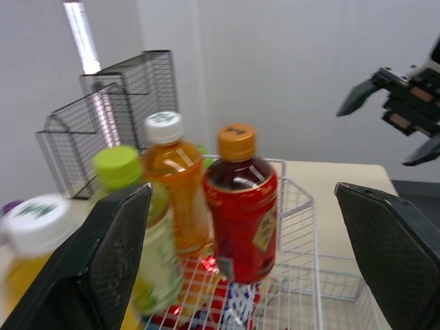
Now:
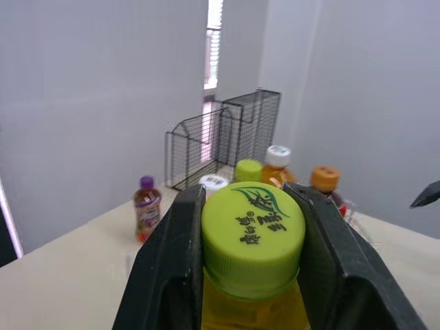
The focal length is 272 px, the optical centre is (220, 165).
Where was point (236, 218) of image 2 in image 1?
moved
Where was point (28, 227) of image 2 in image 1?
out of view
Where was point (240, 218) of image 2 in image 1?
moved
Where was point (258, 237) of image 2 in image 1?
moved
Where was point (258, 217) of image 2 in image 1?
moved
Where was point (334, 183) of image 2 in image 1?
[252, 146]
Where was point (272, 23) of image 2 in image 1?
out of view
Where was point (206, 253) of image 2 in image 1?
on the gripper
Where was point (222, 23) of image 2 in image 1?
out of view
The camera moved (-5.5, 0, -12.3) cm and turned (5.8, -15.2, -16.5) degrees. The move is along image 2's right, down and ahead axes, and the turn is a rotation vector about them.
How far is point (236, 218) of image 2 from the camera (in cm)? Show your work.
Match in image 1: it moved, so can't triangulate
Depth by eye ≈ 7.8 cm
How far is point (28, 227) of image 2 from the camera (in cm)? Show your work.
Match in image 1: out of view, so can't triangulate
Depth by eye ≈ 69.0 cm
